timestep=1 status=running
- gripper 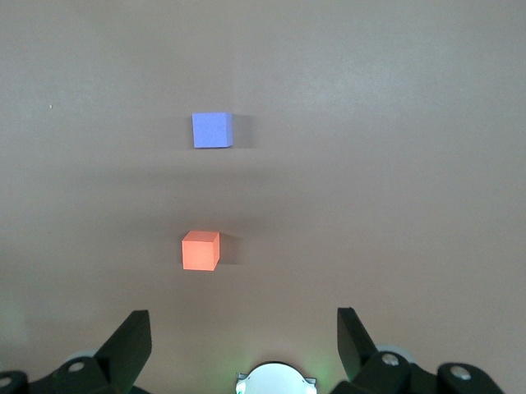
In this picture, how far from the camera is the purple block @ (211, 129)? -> About 0.56 metres.
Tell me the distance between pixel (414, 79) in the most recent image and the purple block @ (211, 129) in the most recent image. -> Somewhere around 0.37 metres.
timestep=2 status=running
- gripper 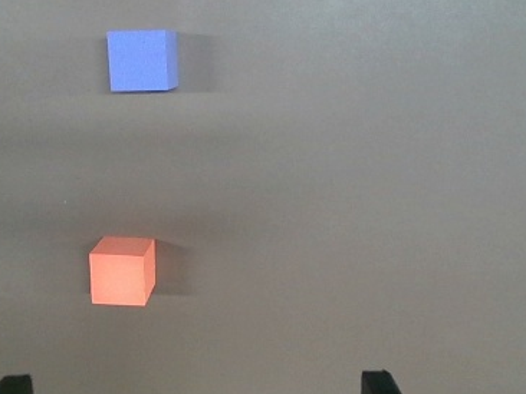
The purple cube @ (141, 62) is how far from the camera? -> Its depth is about 0.55 metres.
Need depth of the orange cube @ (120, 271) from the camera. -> The camera is 0.61 metres from the orange cube @ (120, 271).
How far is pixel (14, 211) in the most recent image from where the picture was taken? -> Estimated at 0.66 metres.
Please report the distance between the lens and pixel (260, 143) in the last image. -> About 0.63 metres from the camera.
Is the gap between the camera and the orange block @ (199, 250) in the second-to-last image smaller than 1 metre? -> Yes.
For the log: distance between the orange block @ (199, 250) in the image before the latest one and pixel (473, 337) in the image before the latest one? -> It comes to 0.61 metres.
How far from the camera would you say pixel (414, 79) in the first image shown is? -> 0.57 metres or so.
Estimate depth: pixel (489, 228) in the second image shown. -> 0.65 metres or so.
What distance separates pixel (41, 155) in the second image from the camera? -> Roughly 0.64 metres.
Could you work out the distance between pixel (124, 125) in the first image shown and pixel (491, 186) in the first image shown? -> Looks like 0.72 metres.
